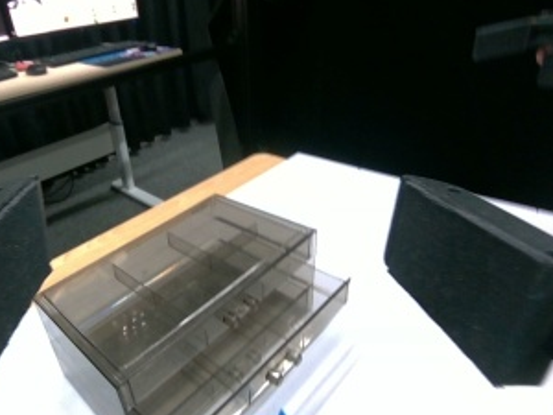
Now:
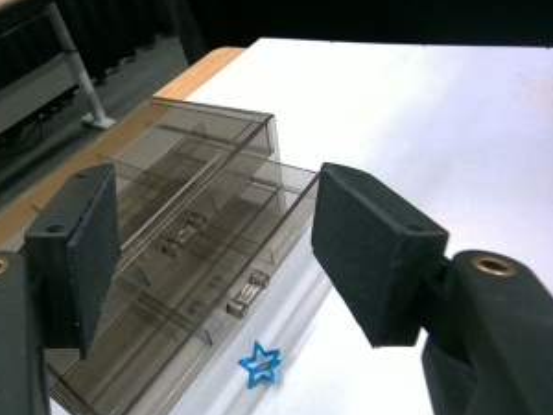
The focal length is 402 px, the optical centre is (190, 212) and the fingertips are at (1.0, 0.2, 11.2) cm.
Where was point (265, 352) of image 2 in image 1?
out of view
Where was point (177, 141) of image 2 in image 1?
[234, 234]
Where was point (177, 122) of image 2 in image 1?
[234, 219]
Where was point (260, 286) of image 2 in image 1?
[293, 363]
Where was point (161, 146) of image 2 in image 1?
[218, 235]
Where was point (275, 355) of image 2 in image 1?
out of view
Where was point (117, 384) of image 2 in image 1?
out of view
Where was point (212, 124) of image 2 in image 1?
[265, 227]
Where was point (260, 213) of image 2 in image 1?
[293, 304]
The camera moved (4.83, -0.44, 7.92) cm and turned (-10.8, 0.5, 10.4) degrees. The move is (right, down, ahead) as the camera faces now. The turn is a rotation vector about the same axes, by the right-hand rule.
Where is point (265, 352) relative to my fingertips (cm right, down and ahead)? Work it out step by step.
Match in image 1: out of view, so can't triangulate
Depth by eye ≈ 26.6 cm
Right of the camera = (x - centre x) · depth / focal length = (265 - 190) · 26.6 / 402 = 5.0 cm
Down from the camera = (y - centre y) · depth / focal length = (352 - 212) · 26.6 / 402 = 9.3 cm
From the fingertips = (right, down, depth) - fingertips = (5.0, 9.3, 26.6) - (1.0, 0.2, 11.2) = (4.0, 9.1, 15.4) cm
Between the fingers? no
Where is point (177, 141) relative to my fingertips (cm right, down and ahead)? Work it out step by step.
Match in image 1: (234, 234)
Lens distortion: small
Without the rotation = (234, 234) rotated by (10.8, -0.5, -10.4) degrees = (227, 150)
Disparity in x = 227 - 177 = 50 px
Pixels from centre = 227 - 190 = 37 px
Depth = (focal length · move right - pixels from centre · move ahead) / disparity = (402 · 4.83 - 37 · 7.92) / 50 = (1941.66 - 293.04) / 50 = 1648.62 / 50 = 33.0 cm
Right of the camera = (x - centre x) · depth / focal length = (177 - 190) · 33.0 / 402 = -1.1 cm
Down from the camera = (y - centre y) · depth / focal length = (141 - 212) · 33.0 / 402 = -5.8 cm
From the fingertips = (right, down, depth) - fingertips = (-1.1, -5.8, 33.0) - (1.0, 0.2, 11.2) = (-2.1, -6.0, 21.8) cm
Between the fingers? no
